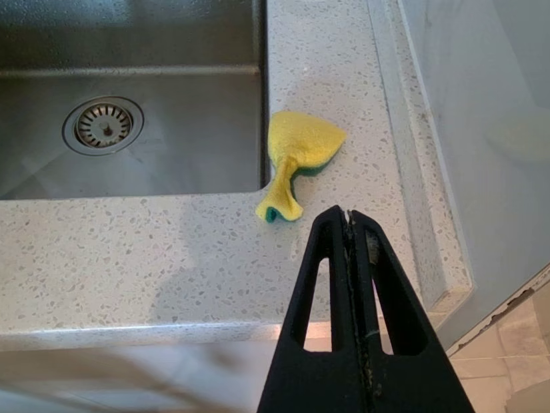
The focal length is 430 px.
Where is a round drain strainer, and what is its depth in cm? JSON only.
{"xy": [104, 124], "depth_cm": 61.9}
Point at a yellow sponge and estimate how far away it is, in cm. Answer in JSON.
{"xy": [305, 139], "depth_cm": 29.5}
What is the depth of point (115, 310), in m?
0.25
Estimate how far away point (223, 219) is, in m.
0.28
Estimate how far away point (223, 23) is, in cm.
60.9
